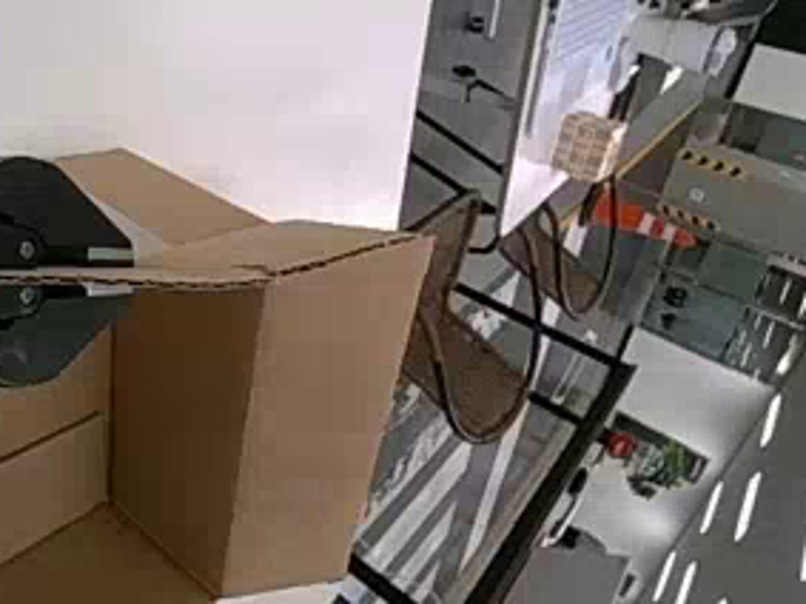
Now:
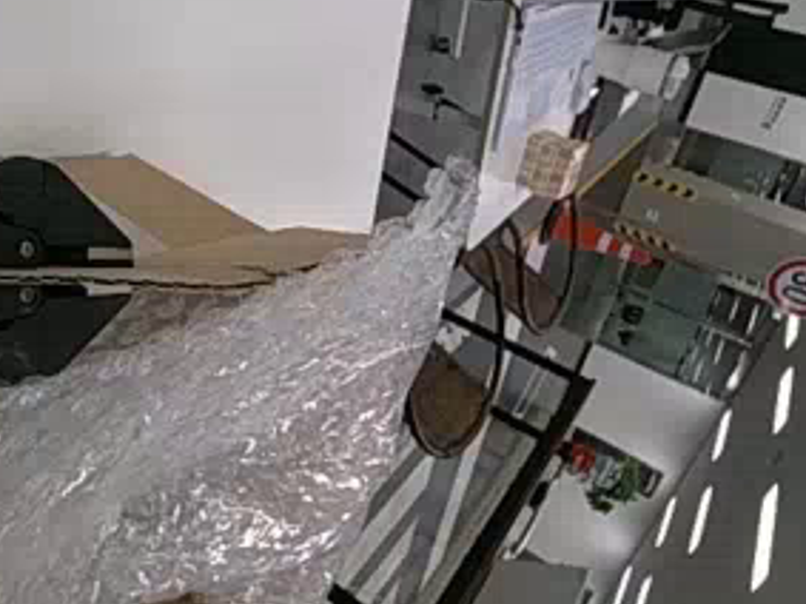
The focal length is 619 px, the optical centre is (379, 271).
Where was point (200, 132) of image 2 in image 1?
[214, 125]
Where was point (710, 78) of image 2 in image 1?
[760, 50]
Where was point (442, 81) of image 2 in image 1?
[475, 62]
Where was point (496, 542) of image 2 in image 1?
[533, 531]
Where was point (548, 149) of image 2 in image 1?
[584, 130]
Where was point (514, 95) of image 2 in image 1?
[549, 75]
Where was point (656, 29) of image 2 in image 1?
[701, 2]
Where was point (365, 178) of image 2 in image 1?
[390, 166]
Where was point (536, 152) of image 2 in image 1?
[572, 134]
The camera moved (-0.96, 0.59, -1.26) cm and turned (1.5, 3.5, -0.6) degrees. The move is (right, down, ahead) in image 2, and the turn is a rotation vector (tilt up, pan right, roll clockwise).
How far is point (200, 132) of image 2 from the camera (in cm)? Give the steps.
In image 1: (214, 125)
Lens distortion: small
With the camera's turn undone = (214, 125) rotated by (-1.5, -3.5, 0.6) degrees = (175, 138)
Parallax in x = 175 - 200 = -25 px
Pixels from centre = 175 - 379 = -204 px
Depth = (focal length · move right - pixels from centre · move ahead) / parallax = (619 · (-0.96) - (-204) · (-1.26)) / (-25) = (-594.24 - 257.04) / (-25) = -851.28 / (-25) = 34.1 cm
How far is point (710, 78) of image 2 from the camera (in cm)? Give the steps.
In image 1: (760, 50)
Lens distortion: small
With the camera's turn undone = (760, 50) rotated by (-1.5, -3.5, 0.6) degrees = (709, 79)
Parallax in x = 709 - 710 = -1 px, too small to triangulate
Depth ≈ 924.7 cm
